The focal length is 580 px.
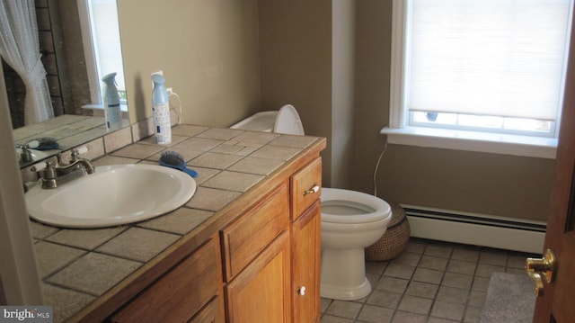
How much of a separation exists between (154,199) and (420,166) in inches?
73.5

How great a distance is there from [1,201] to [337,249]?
2159 millimetres

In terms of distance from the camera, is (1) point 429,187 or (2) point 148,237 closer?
(2) point 148,237

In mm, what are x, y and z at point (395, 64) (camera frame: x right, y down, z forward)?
(571, -512, 3059)

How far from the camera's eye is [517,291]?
273 centimetres

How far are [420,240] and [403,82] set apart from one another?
90 cm

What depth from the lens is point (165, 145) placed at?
1979mm

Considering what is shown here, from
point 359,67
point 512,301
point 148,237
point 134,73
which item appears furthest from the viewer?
point 359,67

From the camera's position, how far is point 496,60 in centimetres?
292

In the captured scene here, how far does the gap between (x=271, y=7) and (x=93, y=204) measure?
1.55 m

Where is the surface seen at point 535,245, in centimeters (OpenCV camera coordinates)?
(129, 43, 302)

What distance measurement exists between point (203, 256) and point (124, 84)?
0.83m

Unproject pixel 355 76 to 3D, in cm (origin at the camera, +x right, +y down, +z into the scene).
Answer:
(37, -46, 316)

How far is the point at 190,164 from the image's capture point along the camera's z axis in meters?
1.79

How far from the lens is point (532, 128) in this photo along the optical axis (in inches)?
117

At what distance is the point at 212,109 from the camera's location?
8.25 feet

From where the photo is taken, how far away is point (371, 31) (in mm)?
3061

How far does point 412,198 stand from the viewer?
10.7 feet

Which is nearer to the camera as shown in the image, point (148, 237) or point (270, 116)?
point (148, 237)

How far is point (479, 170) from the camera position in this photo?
306 centimetres

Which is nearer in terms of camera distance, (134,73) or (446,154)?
(134,73)

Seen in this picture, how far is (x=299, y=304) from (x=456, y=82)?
1.58m

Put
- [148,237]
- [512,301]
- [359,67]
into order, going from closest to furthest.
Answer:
[148,237] < [512,301] < [359,67]
